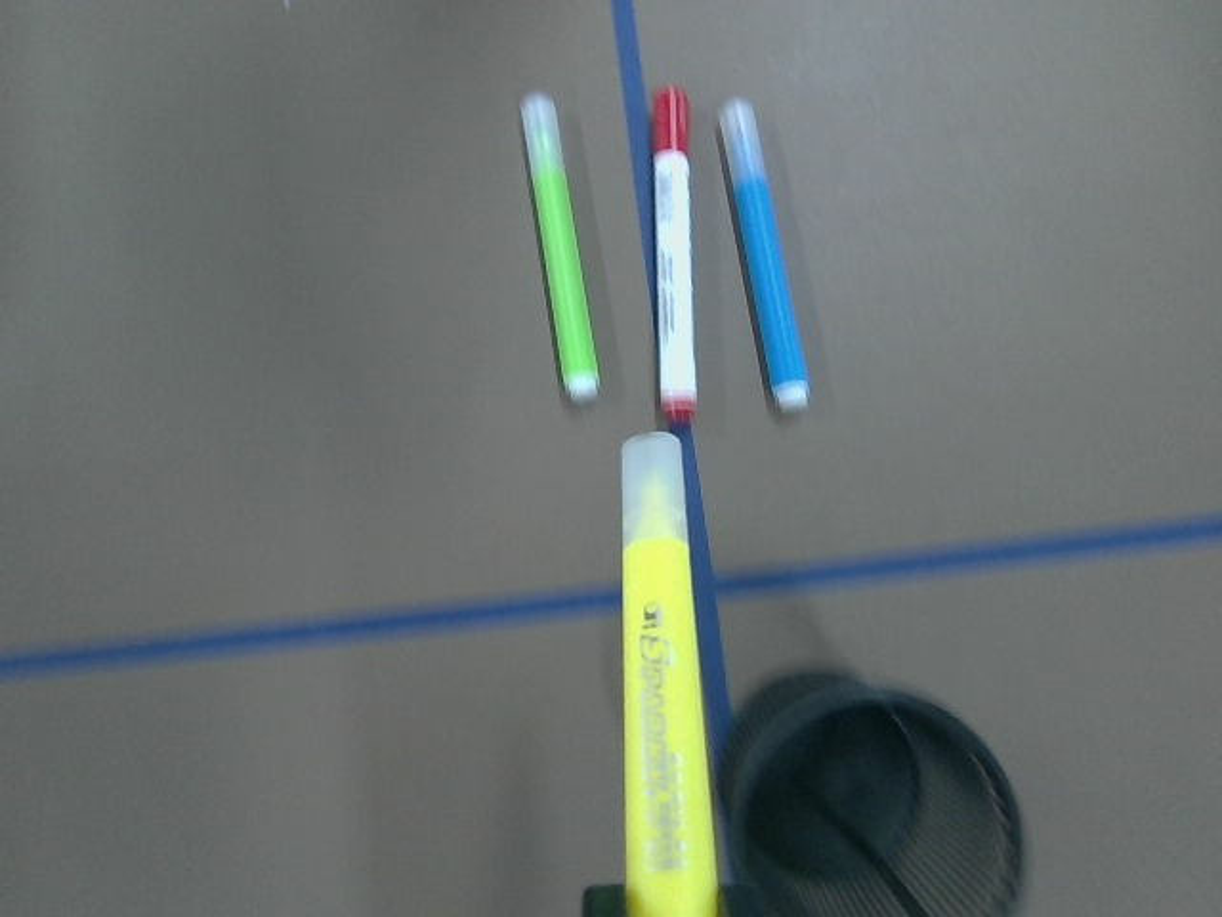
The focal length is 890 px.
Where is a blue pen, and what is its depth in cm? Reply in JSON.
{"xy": [757, 218], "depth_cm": 38.8}
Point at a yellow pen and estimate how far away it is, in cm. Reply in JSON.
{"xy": [669, 801], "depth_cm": 17.7}
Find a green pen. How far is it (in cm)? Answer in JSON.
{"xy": [554, 209], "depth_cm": 39.3}
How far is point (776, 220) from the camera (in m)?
0.399
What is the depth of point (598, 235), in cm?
40.3
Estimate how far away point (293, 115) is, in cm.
41.7
